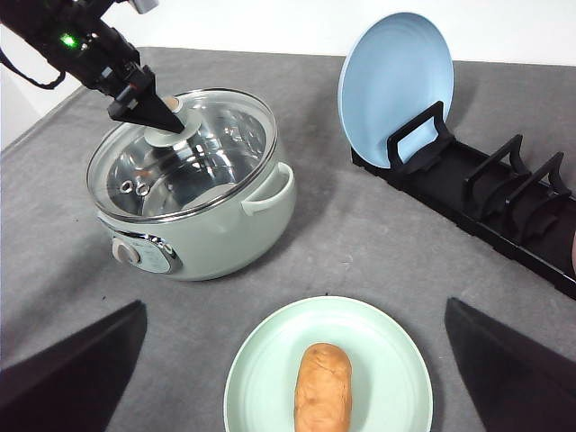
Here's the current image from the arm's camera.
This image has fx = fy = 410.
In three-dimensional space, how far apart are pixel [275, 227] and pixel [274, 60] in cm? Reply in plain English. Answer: Pixel [274, 60] lies at a distance from pixel [275, 227] of about 52.0 cm.
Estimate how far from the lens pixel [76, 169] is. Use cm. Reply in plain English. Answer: The z-distance from the camera to pixel [76, 169] is 75.0 cm.
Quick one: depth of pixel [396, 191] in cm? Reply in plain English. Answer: The camera sees pixel [396, 191] at a depth of 57.2 cm.
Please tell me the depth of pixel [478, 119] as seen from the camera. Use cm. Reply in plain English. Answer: In this image, the depth of pixel [478, 119] is roughly 63.6 cm.
